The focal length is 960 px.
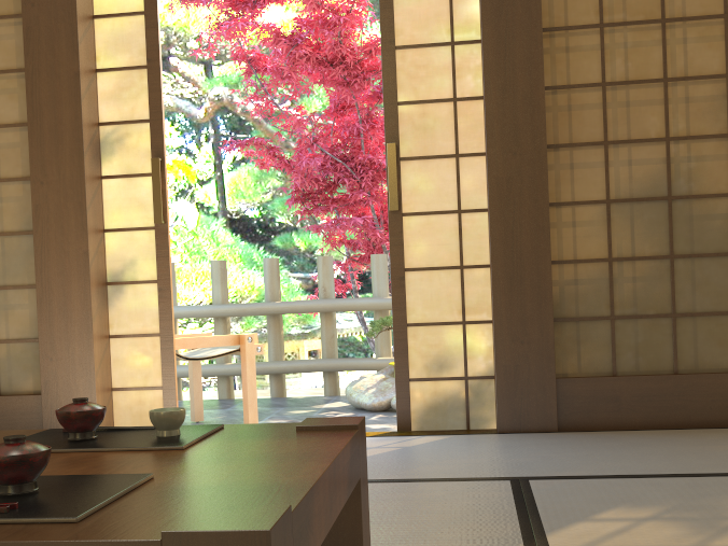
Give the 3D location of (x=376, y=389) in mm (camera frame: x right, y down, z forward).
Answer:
(78, 735, 6002)

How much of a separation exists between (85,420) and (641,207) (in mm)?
2900

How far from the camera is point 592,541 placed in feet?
7.46

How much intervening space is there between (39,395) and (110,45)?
5.45ft

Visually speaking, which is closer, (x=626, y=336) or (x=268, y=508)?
(x=268, y=508)

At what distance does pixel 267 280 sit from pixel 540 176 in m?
3.31

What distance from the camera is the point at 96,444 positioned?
183cm

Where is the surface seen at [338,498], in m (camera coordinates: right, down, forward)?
(-0.04, 0.39, 1.62)

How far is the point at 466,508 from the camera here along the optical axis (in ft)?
8.74

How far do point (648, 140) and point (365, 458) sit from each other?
2583mm

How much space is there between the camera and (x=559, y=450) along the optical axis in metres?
3.56

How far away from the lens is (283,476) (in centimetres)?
145

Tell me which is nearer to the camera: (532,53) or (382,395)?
(532,53)

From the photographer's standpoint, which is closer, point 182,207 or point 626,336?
point 626,336

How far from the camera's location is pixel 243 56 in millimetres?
7855

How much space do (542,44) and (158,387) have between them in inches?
90.6

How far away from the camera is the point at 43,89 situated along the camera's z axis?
4.32m

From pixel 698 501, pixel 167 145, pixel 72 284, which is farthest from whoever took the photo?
pixel 167 145

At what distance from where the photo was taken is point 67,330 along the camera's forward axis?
14.1 ft

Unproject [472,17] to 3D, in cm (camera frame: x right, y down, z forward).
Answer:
(48, -113, 432)

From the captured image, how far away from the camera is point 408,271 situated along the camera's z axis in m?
4.33

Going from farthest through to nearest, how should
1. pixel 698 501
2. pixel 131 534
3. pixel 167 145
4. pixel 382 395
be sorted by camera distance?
pixel 167 145 → pixel 382 395 → pixel 698 501 → pixel 131 534

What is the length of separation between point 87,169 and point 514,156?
190 cm
